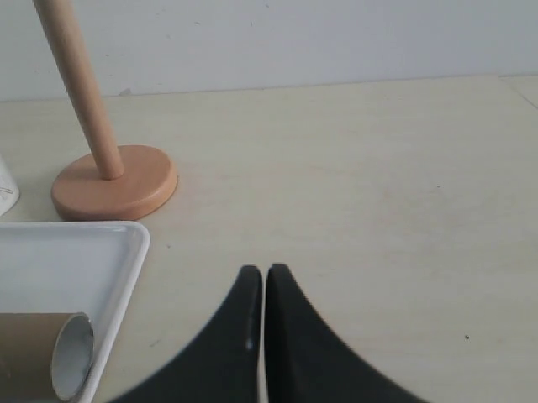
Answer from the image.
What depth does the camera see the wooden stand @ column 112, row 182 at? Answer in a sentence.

Looking through the camera, the wooden stand @ column 112, row 182 is about 17.0 inches away.

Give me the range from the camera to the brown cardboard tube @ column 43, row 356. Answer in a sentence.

The estimated depth of the brown cardboard tube @ column 43, row 356 from the camera is 9.1 inches.

